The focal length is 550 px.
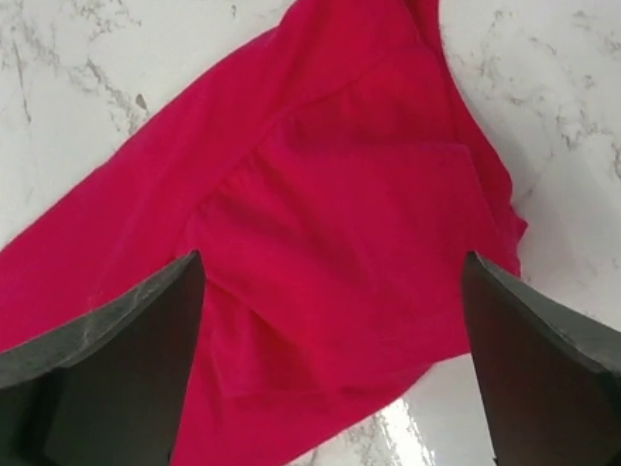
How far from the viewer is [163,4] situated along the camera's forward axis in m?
0.393

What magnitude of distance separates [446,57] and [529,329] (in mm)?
222

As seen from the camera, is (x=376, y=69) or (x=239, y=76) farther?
(x=239, y=76)

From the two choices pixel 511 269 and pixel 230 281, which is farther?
pixel 230 281

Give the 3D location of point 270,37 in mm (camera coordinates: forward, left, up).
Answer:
(314, 23, 113)

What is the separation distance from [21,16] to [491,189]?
43.2cm

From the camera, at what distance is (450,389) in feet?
0.879

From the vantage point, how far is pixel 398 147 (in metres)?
0.267

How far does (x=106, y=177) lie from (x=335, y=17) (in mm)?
198

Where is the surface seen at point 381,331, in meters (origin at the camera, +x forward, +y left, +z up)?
(0.264, -0.034, -0.046)

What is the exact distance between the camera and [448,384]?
0.269 m

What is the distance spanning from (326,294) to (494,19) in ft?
0.546

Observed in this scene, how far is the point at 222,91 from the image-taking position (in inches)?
12.85

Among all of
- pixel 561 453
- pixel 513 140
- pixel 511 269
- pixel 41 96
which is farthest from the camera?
pixel 41 96

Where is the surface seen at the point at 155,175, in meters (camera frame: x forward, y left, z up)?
(0.346, 0.096, 0.036)

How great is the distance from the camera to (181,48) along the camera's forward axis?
37.8cm

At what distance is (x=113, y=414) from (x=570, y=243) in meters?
0.218

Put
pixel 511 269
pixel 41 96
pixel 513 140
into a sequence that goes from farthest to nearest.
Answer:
pixel 41 96, pixel 513 140, pixel 511 269

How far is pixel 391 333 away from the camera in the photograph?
261 millimetres

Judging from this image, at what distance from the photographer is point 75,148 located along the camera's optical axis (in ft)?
1.368

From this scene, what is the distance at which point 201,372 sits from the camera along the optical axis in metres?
0.329

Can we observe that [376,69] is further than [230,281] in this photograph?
No

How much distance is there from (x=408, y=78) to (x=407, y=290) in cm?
10.8
